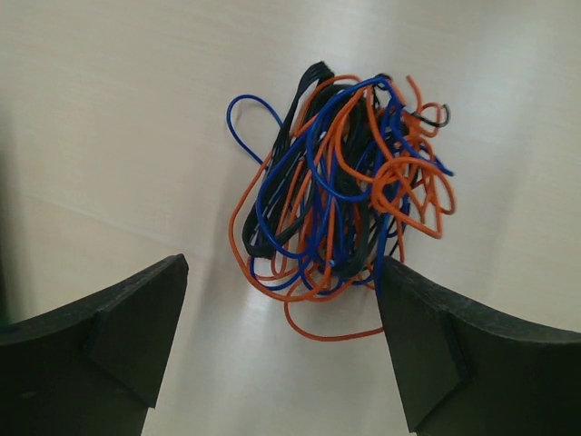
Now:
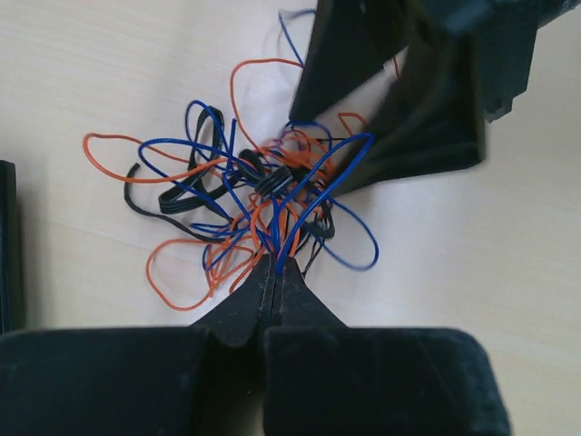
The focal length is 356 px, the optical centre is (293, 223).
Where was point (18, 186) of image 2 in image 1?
out of view
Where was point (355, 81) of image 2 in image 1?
moved
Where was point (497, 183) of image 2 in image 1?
out of view
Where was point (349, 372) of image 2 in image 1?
on the gripper
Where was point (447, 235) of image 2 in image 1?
[545, 230]
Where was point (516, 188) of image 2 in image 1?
out of view
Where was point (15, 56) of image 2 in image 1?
out of view
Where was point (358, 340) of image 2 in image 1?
on the gripper
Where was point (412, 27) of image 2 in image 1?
moved
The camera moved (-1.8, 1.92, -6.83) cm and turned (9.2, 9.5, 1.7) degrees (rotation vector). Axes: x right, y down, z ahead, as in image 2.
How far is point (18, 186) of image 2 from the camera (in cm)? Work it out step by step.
Same point in image 1: out of view, so can't triangulate
Estimated depth ≈ 23.5 cm
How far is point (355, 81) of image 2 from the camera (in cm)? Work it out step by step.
Same point in image 1: it moved, so can't triangulate
Estimated depth ≈ 19.4 cm
